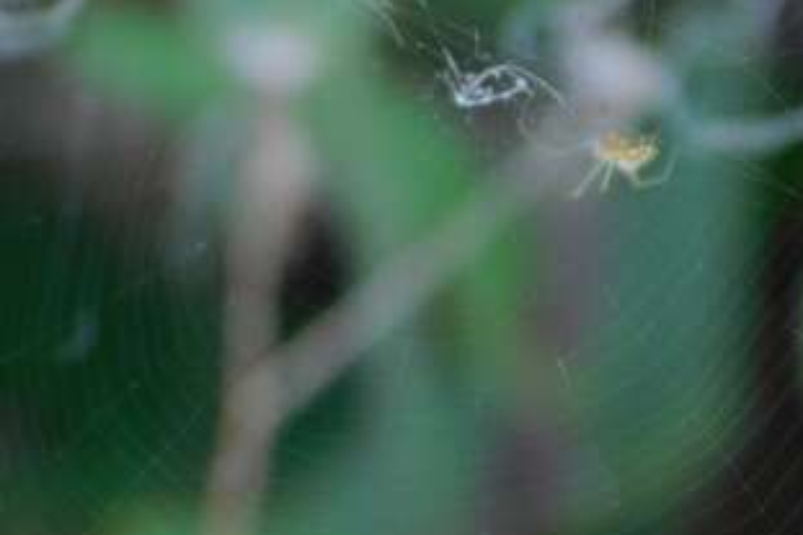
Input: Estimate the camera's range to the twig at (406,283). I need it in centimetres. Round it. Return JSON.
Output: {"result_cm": 28}
